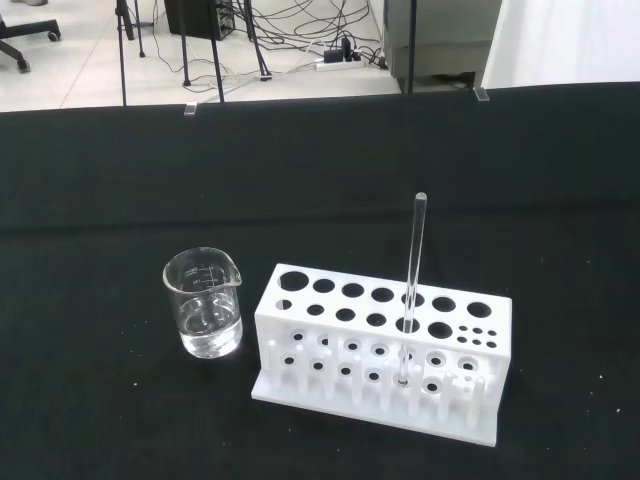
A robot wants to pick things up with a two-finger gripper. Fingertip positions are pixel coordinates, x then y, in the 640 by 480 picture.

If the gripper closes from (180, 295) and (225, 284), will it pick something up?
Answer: No

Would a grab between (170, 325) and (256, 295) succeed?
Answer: Yes

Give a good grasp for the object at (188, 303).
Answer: [[158, 301], [248, 281]]

